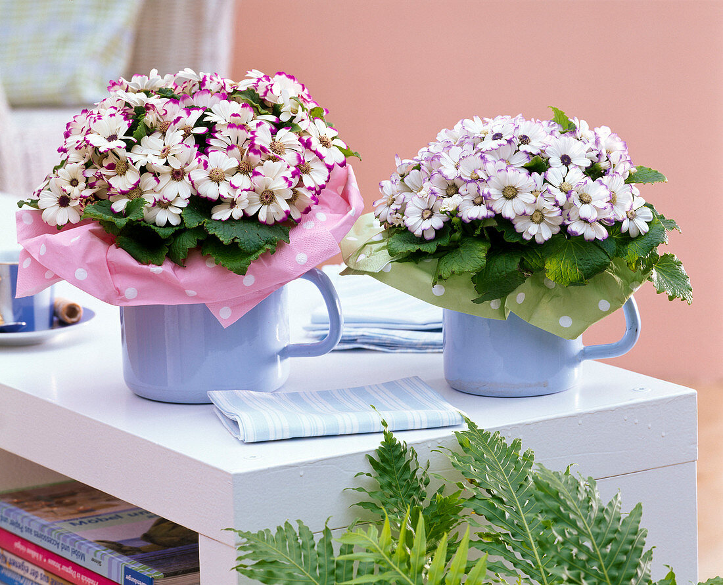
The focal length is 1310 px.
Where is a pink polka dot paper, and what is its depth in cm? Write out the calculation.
Pixel: (198, 274)
Edges: (19, 274), (337, 245)
Span in the image = sqrt((337 - 19)^2 + (274 - 245)^2) = 319 px
Real span: about 24.7 cm
Distance = focal length * real span / span in the image = 1310 * 24.7 / 319 = 101.4 cm
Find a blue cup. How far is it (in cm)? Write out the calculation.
Pixel: (214, 348)
Edges: (123, 362), (342, 325)
Span in the image = sqrt((342 - 123)^2 + (362 - 325)^2) = 222 px
Real span: about 17.9 cm
Distance = focal length * real span / span in the image = 1310 * 17.9 / 222 = 105.6 cm
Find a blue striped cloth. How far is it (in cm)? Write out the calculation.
Pixel: (332, 411)
Edges: (219, 415), (453, 406)
Span in the image = sqrt((453 - 219)^2 + (415 - 406)^2) = 234 px
Real span: about 17.9 cm
Distance = focal length * real span / span in the image = 1310 * 17.9 / 234 = 100.2 cm
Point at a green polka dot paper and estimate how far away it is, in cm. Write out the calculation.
Pixel: (520, 301)
Edges: (342, 255), (622, 304)
Span in the image = sqrt((622 - 342)^2 + (304 - 255)^2) = 284 px
Real span: about 22.4 cm
Distance = focal length * real span / span in the image = 1310 * 22.4 / 284 = 103.3 cm
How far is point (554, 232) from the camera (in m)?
0.99
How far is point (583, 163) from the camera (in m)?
0.99
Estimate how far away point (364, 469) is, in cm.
95.6
